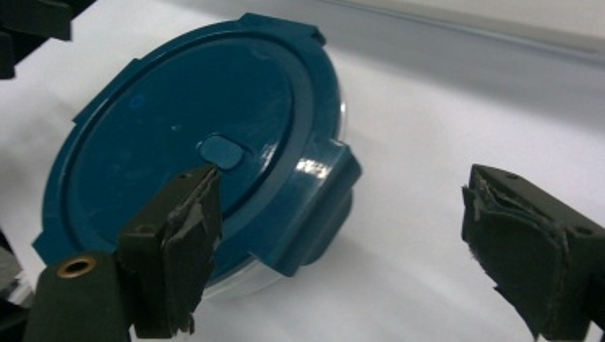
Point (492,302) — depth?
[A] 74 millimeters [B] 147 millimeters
[B] 147 millimeters

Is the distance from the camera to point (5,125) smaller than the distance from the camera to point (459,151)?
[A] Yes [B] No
[B] No

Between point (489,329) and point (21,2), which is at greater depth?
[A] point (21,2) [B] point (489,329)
[A] point (21,2)

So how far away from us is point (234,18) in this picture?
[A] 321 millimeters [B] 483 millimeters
[A] 321 millimeters

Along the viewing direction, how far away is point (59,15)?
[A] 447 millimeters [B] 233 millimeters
[B] 233 millimeters

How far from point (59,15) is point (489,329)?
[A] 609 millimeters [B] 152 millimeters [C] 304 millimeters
[C] 304 millimeters

